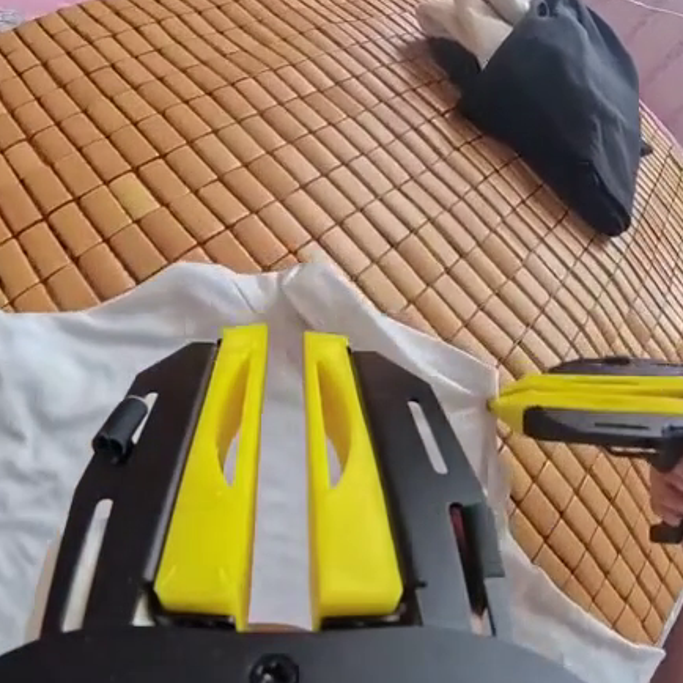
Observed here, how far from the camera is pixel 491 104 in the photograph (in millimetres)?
416

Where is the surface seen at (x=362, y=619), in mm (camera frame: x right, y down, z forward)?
(4, 43, 62)

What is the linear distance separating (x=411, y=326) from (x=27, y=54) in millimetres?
419

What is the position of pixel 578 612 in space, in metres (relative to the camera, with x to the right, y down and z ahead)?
(0.190, 0.210, 0.287)

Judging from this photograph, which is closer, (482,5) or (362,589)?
(362,589)

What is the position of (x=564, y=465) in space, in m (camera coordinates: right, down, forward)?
(0.181, 0.099, 0.331)

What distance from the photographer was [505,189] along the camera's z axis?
0.417 m

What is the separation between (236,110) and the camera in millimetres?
336

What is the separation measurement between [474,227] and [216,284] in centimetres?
23.5

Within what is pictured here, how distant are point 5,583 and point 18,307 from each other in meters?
0.166

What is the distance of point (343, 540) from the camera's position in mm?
70

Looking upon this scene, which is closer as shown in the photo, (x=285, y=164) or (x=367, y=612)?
(x=367, y=612)

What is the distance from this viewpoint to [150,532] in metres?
0.065

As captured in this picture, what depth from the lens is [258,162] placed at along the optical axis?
32.5 centimetres

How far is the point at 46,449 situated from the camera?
0.211 metres

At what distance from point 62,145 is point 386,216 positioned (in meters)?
0.262

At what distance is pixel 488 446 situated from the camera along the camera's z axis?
12.13 inches

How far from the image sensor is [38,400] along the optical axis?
21.5cm

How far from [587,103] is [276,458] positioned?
0.463 meters

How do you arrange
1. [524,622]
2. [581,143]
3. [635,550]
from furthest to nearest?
1. [581,143]
2. [635,550]
3. [524,622]

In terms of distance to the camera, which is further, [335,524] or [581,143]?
[581,143]

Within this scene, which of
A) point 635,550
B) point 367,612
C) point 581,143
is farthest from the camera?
point 581,143
